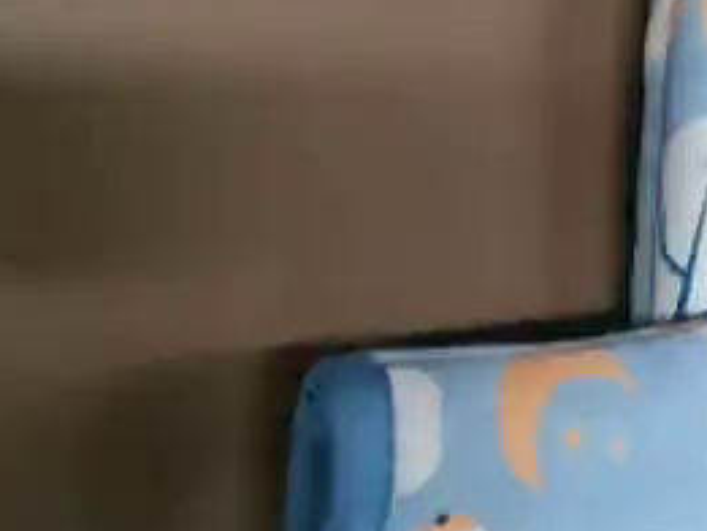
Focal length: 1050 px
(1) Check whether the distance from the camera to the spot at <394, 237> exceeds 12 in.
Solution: no
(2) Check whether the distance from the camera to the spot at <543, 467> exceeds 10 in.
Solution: no
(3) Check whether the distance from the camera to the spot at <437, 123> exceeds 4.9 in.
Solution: yes
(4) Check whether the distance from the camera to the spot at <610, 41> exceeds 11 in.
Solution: no
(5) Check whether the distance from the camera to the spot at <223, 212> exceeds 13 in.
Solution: no
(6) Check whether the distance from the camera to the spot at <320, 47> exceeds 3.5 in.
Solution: yes
